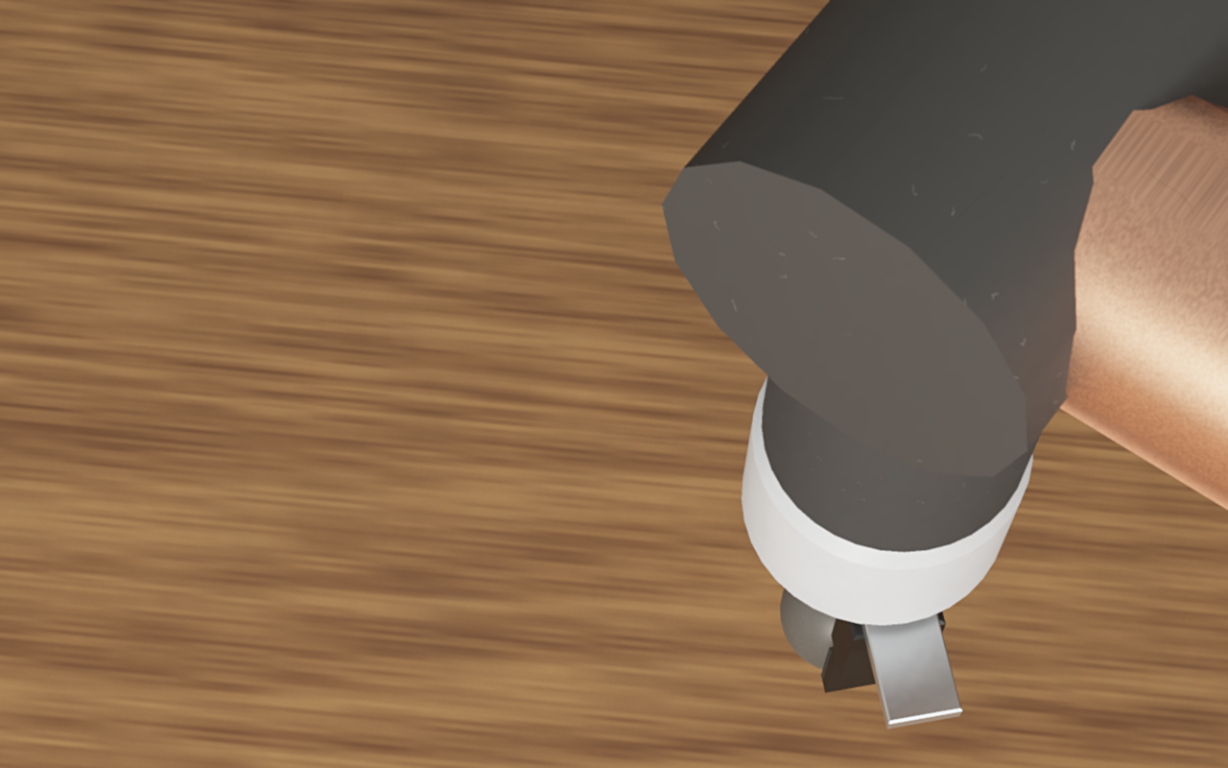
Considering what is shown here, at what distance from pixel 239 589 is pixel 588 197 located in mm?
218

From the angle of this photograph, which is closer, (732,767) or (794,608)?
(794,608)

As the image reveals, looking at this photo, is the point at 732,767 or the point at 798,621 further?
the point at 732,767

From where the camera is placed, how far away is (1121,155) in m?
0.503

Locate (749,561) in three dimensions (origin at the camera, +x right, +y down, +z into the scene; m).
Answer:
(0.052, 0.068, 0.956)

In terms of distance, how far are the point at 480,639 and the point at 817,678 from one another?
128mm

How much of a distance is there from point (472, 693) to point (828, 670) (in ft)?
0.639

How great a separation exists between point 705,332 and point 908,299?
0.498 metres

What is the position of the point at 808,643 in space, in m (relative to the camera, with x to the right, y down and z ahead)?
(0.062, 0.083, 0.794)

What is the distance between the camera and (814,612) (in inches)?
31.10

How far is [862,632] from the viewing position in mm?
715

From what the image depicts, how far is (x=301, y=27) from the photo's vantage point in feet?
3.474

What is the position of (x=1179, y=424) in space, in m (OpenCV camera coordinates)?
(0.114, 0.008, 0.504)

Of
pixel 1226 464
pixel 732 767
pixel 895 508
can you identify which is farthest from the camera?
pixel 732 767

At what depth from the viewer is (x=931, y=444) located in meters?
0.544

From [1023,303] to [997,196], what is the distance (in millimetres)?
22

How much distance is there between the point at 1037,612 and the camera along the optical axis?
3.113 ft

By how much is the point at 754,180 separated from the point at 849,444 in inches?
4.85

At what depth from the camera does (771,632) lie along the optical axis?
37.16 inches

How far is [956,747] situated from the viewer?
0.925m

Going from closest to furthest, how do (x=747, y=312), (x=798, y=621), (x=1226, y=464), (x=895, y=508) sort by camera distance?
(x=1226, y=464) → (x=747, y=312) → (x=895, y=508) → (x=798, y=621)

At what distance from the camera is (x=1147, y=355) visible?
1.641ft
